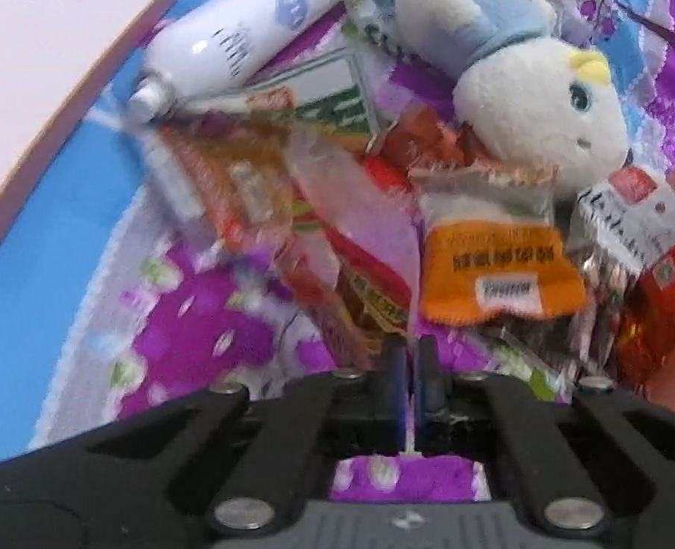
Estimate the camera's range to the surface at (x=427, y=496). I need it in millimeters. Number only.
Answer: 249
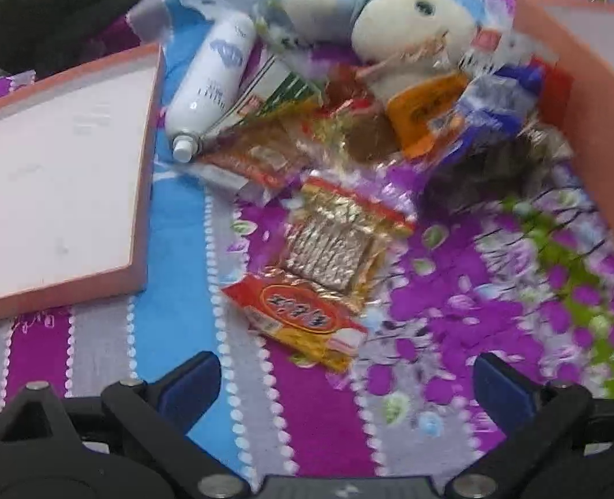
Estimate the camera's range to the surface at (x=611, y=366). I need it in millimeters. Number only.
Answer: 237
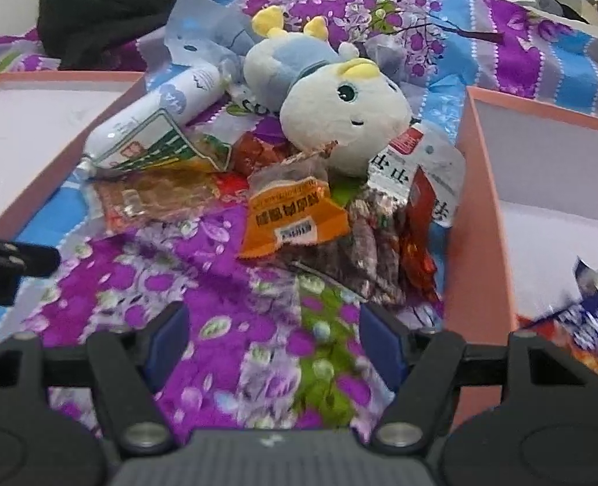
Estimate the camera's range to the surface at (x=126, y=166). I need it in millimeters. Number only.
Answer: 387
